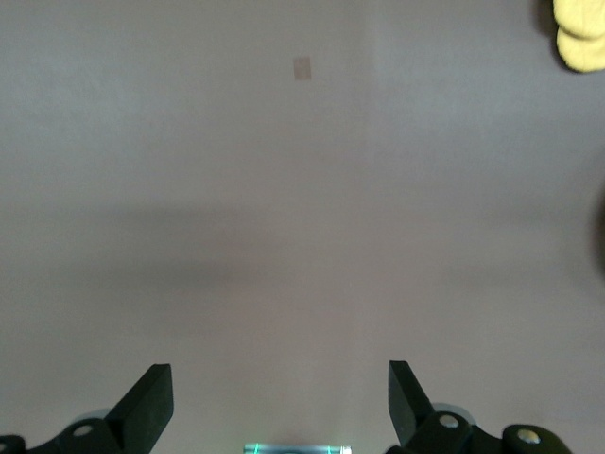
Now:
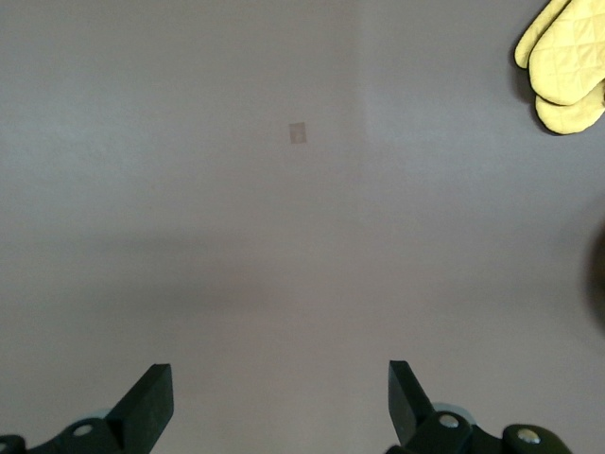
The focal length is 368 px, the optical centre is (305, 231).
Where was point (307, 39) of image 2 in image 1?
out of view
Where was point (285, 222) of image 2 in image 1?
[288, 164]
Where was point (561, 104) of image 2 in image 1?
[585, 37]
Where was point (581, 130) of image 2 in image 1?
[602, 67]
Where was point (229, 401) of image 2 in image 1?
[231, 343]
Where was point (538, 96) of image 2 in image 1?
[560, 29]
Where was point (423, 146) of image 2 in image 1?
[433, 83]
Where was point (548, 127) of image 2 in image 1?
[568, 64]
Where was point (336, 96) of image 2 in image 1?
[343, 27]
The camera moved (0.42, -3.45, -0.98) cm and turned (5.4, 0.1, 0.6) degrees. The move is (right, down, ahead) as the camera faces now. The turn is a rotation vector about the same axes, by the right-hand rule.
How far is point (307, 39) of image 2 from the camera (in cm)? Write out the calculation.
Match in image 1: out of view, so can't triangulate
Estimated depth ~ 52.9 cm
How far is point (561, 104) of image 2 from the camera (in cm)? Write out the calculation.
Match in image 1: (585, 37)
Lens distortion: small
Corrected for the turn = (585, 37) rotated by (-5.4, -0.1, -0.6) degrees = (570, 77)
Disparity in y = 77 - 104 = -27 px
Pixels from centre = 77 - 231 = -154 px
Depth = (focal length * move down - pixels from centre * move ahead) / disparity = (368 * (-3.45) - (-154) * (-0.98)) / (-27) = (-1269.6 - 150.92) / (-27) = -1420.52 / (-27) = 52.6 cm
